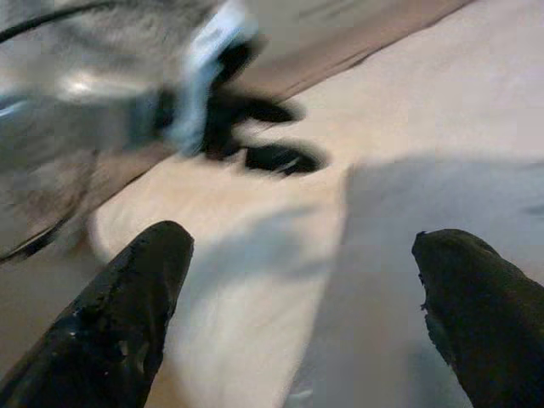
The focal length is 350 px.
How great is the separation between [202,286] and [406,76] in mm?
521

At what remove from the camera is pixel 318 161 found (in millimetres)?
277

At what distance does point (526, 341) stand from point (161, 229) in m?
0.083

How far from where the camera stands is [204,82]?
0.778ft

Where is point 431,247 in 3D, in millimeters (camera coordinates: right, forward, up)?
(43, 94, -13)

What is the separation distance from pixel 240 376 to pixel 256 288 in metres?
0.088

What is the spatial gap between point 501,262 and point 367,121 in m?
0.511

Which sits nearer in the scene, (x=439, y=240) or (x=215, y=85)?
(x=439, y=240)

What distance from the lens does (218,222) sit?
45.7 centimetres

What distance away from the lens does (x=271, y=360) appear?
0.323 metres

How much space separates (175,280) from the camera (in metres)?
0.088

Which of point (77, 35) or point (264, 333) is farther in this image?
point (77, 35)

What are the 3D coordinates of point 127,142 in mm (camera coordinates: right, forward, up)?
(-106, 253, 43)

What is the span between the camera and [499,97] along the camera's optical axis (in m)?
0.548

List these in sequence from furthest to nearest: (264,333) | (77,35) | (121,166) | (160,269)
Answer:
(121,166) → (77,35) → (264,333) → (160,269)

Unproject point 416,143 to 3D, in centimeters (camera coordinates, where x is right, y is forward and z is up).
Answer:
(20.9, 49.8, 8.3)

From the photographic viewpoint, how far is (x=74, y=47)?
485mm

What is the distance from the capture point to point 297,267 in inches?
15.17

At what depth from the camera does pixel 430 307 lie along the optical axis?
9.0cm

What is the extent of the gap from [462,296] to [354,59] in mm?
733

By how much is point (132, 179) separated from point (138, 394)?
1.766 ft

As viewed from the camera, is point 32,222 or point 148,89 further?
point 32,222

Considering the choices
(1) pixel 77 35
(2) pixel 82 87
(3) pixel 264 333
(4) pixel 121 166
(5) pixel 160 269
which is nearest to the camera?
(5) pixel 160 269
